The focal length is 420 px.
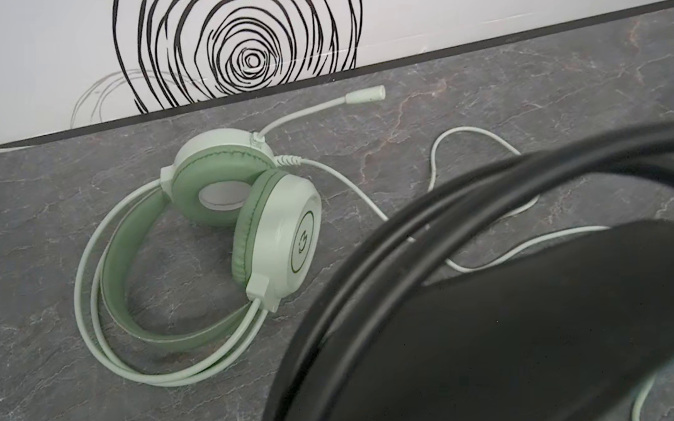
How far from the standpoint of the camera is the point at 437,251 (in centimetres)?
7.3

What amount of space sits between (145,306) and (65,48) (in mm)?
316

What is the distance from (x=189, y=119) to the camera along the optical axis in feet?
1.68

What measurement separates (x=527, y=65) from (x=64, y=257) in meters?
0.59

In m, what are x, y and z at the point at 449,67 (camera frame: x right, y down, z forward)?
(0.140, -0.171, 0.581)

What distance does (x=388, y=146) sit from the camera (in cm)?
49.7

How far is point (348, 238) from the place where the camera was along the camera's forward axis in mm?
424

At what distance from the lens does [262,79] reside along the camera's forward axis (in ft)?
1.90

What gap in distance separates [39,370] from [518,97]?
0.58 metres

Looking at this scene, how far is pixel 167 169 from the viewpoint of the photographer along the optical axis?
0.37 metres

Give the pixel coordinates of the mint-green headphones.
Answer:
[241,208]

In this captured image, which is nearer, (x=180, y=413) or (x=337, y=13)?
(x=180, y=413)

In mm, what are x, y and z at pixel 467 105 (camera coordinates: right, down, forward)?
(152, -117, 541)

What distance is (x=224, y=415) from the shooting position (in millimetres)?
321

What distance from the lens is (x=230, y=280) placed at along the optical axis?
0.39 m

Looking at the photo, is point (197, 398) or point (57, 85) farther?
point (57, 85)

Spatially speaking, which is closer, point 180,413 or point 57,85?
point 180,413

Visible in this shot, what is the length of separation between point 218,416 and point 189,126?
0.33 m
